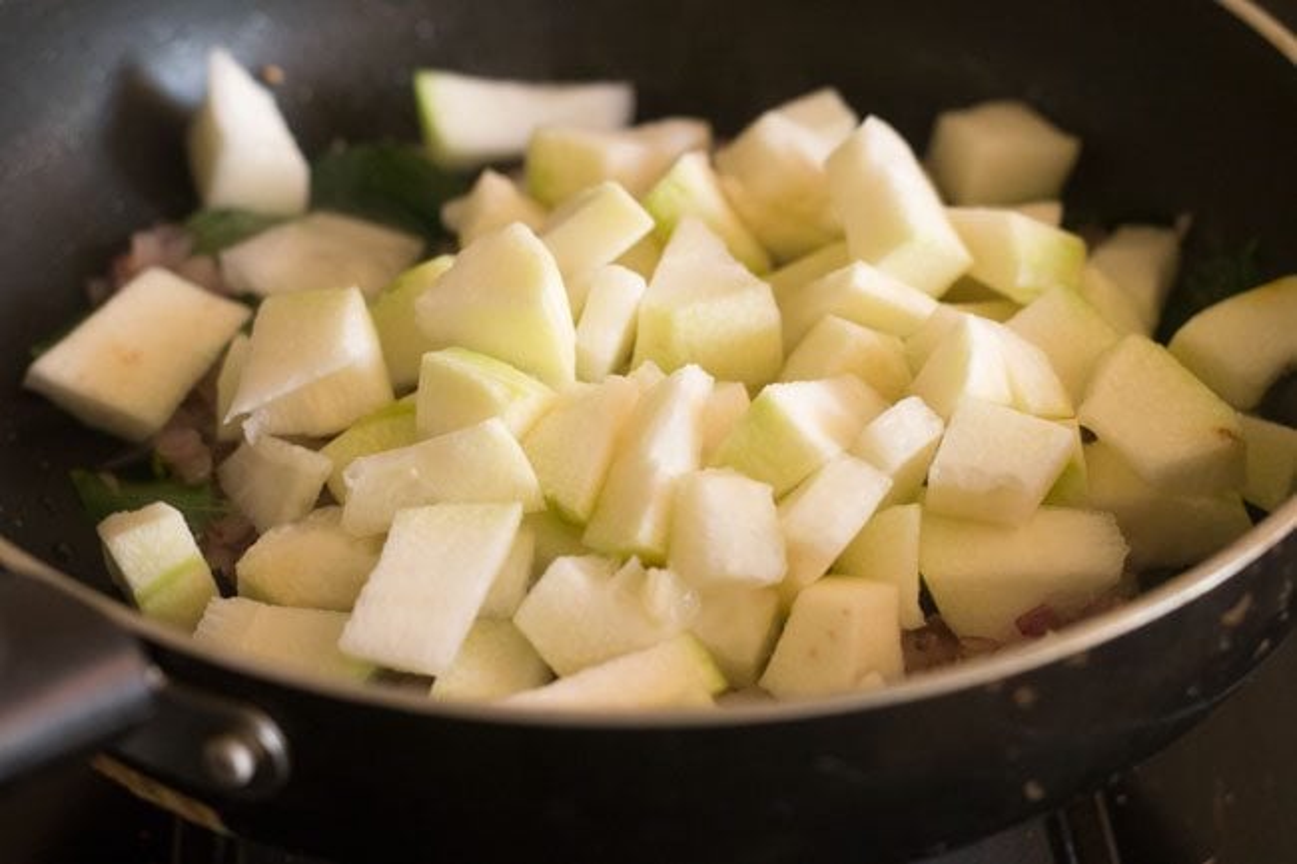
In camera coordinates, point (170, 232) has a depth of 42.8cm.
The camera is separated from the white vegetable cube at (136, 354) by 40.4cm.
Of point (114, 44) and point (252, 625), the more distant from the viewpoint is point (114, 44).
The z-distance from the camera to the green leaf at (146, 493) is 38.9cm.
